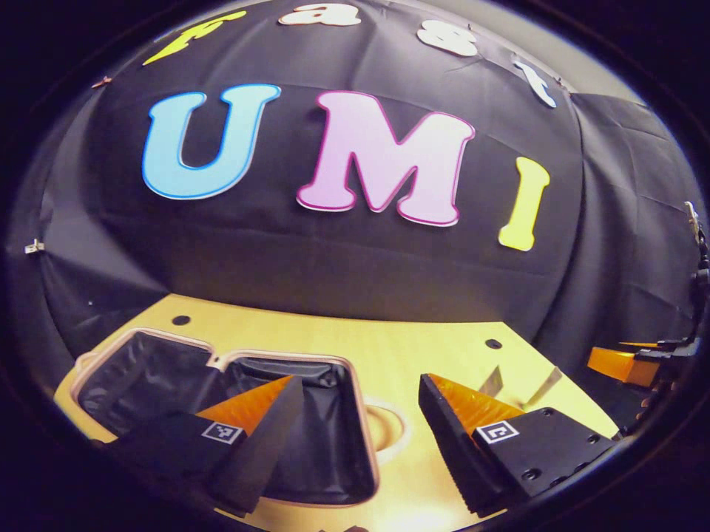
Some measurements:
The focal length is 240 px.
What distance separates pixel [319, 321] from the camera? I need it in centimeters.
62.4 cm
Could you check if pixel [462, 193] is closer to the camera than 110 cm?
yep
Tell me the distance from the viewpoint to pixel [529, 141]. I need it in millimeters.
439 mm
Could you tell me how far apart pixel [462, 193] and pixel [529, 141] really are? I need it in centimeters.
32.0 cm
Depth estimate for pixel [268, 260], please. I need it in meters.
0.524 m
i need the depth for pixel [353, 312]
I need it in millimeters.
621 mm
